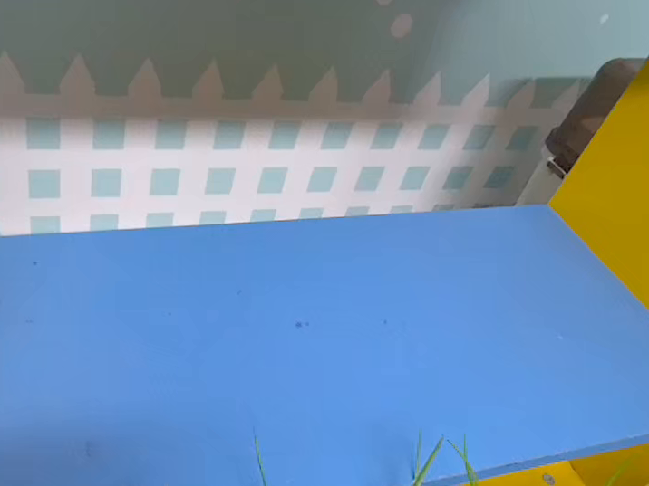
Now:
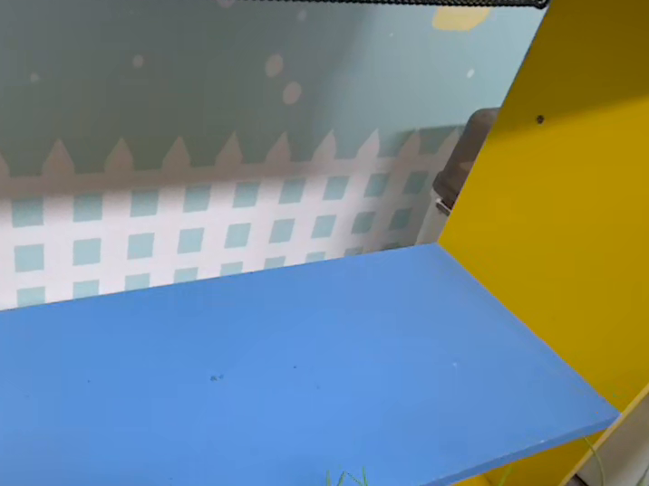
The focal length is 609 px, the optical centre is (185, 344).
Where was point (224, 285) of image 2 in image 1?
[310, 229]
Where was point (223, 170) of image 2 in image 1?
[315, 106]
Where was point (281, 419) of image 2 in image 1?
[368, 375]
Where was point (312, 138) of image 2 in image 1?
[416, 78]
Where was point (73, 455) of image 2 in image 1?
[151, 388]
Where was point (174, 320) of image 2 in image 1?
[260, 260]
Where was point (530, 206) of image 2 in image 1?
out of view
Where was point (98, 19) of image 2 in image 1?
out of view
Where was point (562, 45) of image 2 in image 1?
out of view
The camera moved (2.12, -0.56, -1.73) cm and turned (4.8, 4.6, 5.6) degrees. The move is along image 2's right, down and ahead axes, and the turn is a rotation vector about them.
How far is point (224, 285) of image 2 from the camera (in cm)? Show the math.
Match in image 1: (310, 229)
Lens distortion: small, but non-square pixels can throw off triangulation
Depth ~ 46.1 cm
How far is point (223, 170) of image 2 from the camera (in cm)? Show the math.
Match in image 1: (315, 106)
Lens distortion: small, but non-square pixels can throw off triangulation
Depth ~ 65.3 cm
